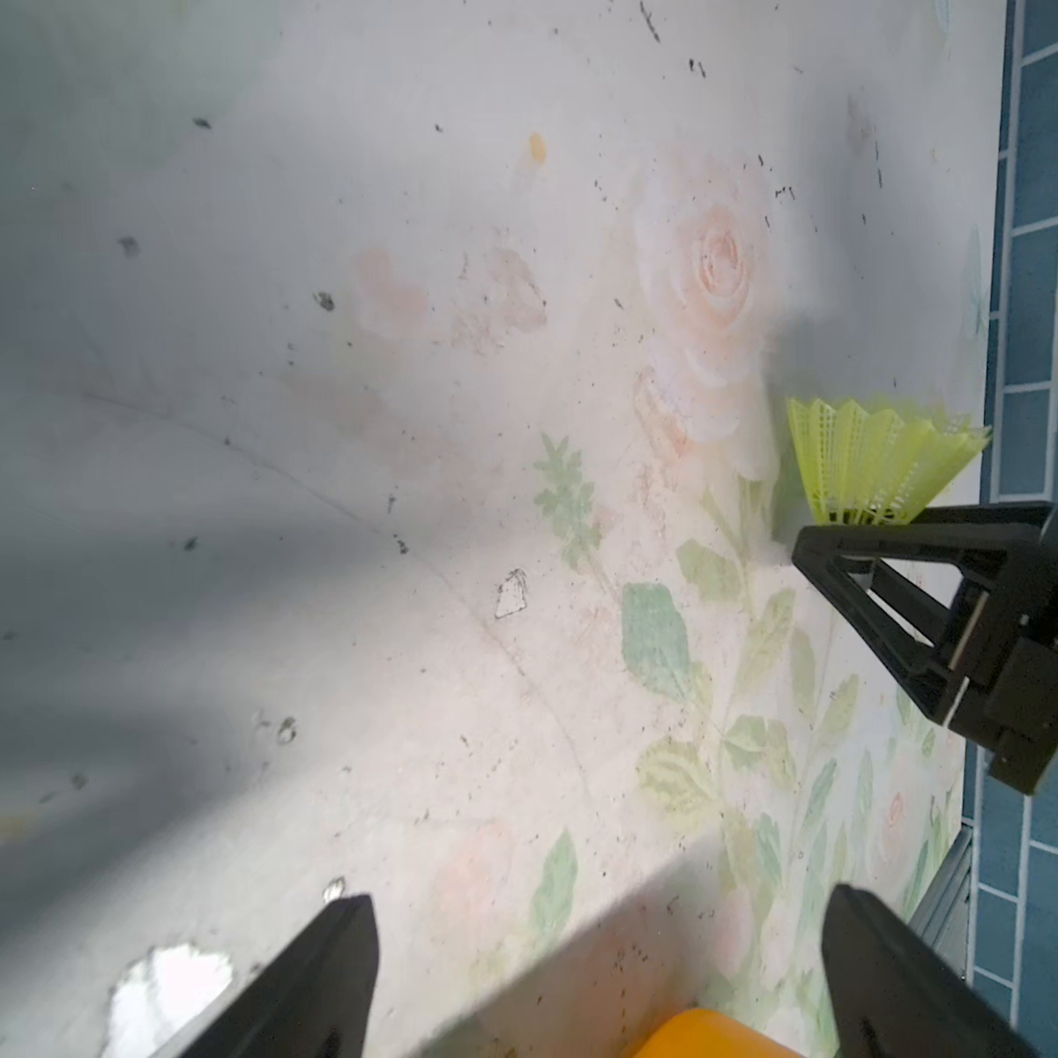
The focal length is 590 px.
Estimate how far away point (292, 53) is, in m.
0.11
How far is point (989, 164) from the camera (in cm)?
47.5
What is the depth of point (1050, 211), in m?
0.50
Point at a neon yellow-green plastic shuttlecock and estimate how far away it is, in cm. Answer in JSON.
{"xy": [879, 460], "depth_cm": 21.1}
